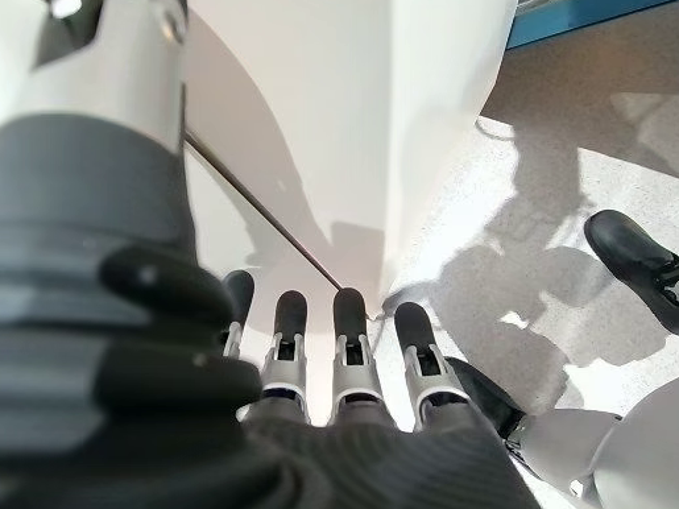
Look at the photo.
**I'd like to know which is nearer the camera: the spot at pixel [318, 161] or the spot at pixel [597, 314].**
the spot at pixel [318, 161]

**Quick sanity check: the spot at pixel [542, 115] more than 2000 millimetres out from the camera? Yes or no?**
no

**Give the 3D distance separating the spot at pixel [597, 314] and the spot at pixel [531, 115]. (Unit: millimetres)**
306 millimetres

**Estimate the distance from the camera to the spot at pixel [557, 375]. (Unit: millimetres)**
578 millimetres

